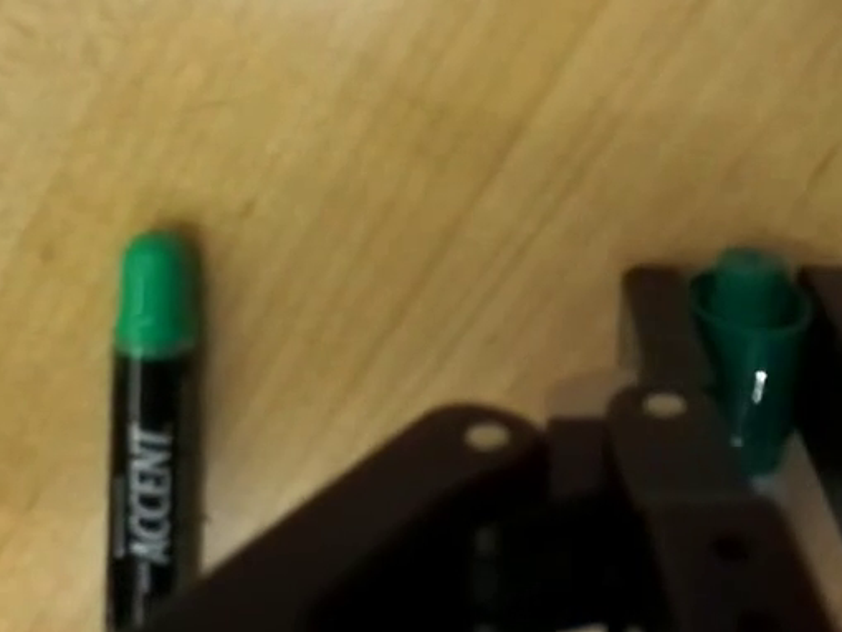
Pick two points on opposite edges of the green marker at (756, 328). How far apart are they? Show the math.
Actual span: about 2.7 cm
Edge pixels: (740, 248), (783, 452)
Apparent span = sqrt((783 - 740)^2 + (452 - 248)^2) = 208 px
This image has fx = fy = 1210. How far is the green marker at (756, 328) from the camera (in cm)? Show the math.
Distance = focal length * actual span / apparent span = 1210 * 2.7 / 208 = 15.7 cm
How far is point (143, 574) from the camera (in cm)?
17.0
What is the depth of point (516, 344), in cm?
17.5
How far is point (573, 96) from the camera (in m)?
0.163
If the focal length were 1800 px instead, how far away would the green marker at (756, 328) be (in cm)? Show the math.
Distance = focal length * actual span / apparent span = 1800 * 2.7 / 208 = 23.4 cm
